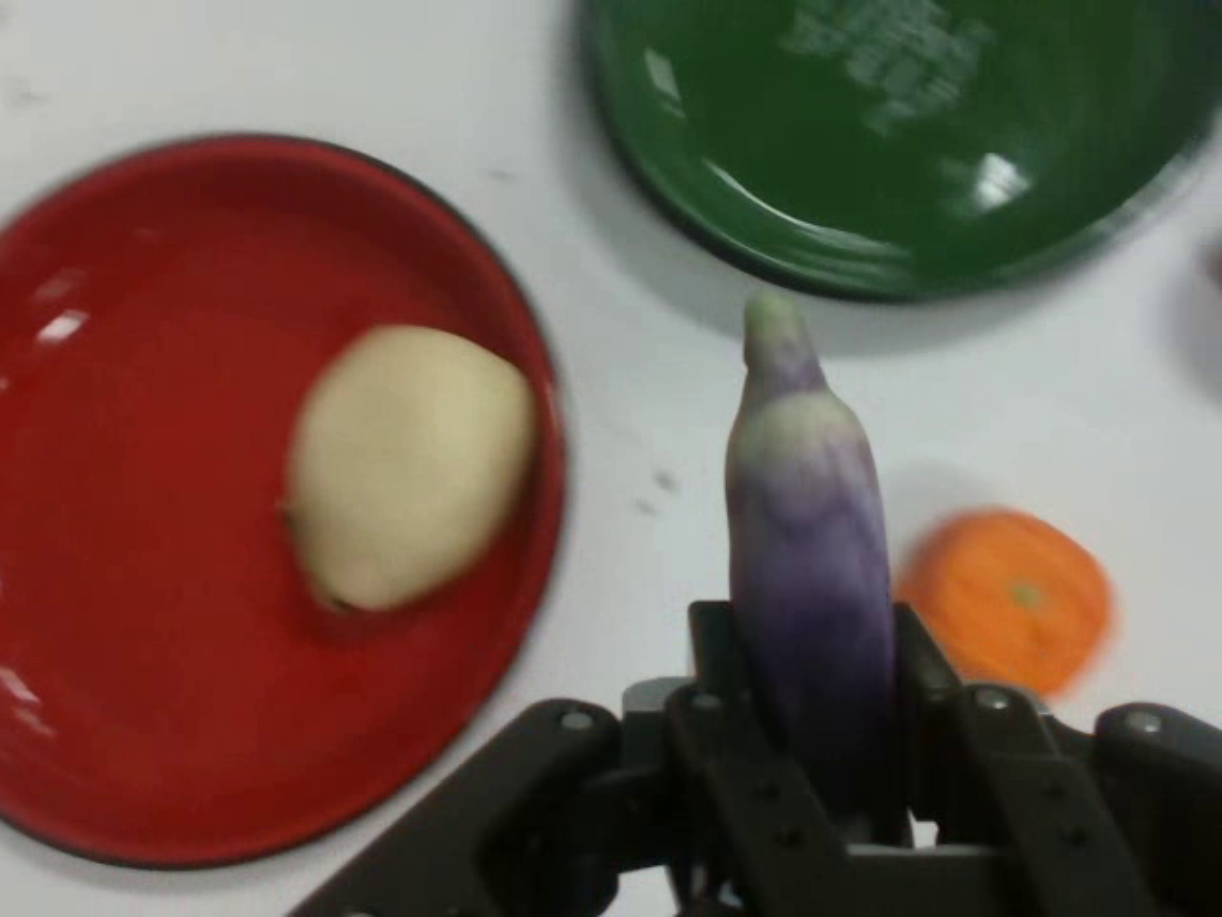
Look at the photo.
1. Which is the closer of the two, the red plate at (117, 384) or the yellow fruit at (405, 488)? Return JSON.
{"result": "yellow fruit"}
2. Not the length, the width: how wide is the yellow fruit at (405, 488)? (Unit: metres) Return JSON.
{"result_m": 0.071}
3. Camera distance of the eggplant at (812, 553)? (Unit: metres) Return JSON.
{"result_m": 0.145}
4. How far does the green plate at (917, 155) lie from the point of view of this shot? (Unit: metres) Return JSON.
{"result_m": 0.405}
